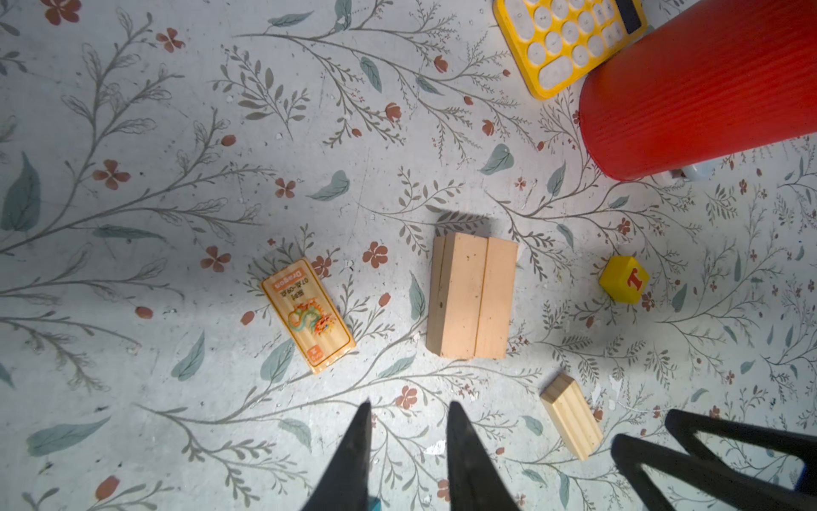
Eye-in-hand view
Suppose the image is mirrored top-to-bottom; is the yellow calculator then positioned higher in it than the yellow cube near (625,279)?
no

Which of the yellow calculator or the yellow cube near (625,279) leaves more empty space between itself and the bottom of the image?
the yellow calculator

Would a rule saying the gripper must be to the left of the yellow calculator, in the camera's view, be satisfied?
yes

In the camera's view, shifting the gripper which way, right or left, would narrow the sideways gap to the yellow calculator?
right

